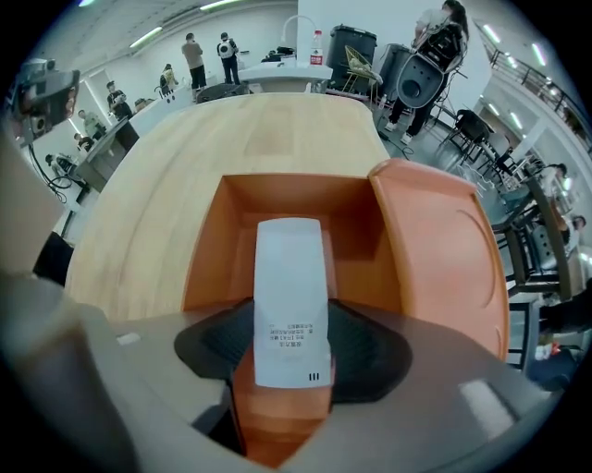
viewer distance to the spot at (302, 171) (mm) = 175
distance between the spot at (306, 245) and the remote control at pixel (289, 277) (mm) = 28
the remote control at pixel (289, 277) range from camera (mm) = 100
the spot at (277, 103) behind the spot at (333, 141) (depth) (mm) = 78
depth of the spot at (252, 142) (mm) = 206
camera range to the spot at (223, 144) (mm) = 207
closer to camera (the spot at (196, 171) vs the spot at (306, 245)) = spot at (306, 245)
